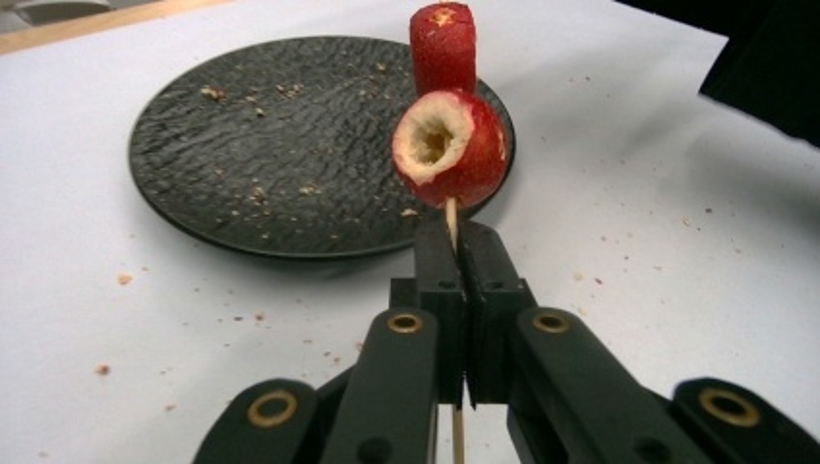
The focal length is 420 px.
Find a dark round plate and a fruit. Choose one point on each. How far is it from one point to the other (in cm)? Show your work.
Dark round plate: pixel (263, 165), depth ≈ 22.6 cm
Fruit: pixel (451, 159), depth ≈ 9.5 cm
Difference across the image ≈ 9.0 cm
Depth difference = 22.6 - 9.5 = 13.1 cm
Total distance = sqrt(difference across the image^2 + depth difference^2) = sqrt(9.0^2 + 13.1^2) = 15.9 cm
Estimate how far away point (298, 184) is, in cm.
21.8
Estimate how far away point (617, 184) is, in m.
0.250
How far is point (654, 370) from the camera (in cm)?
17.2
